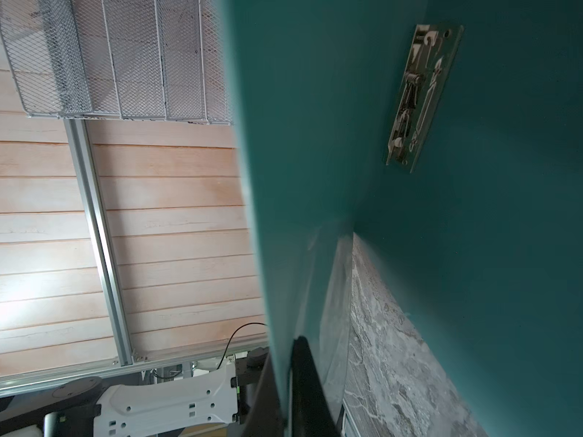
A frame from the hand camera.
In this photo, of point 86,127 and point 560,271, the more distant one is point 86,127.
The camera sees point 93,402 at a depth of 0.32 metres.
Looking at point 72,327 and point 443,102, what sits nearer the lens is point 443,102.
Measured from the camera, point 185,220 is 0.60 metres away.
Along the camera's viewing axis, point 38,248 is 0.53 metres out.
